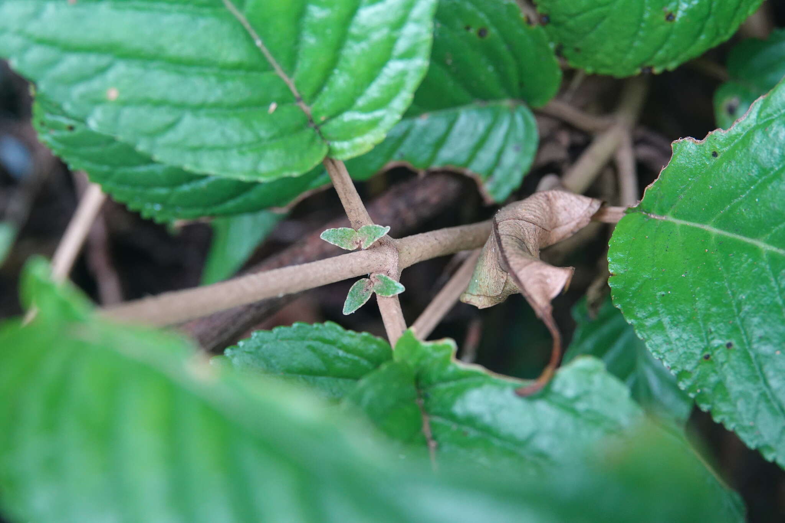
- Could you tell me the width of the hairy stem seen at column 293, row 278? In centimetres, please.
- 0.4cm
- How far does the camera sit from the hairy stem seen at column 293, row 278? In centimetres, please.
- 12.6cm
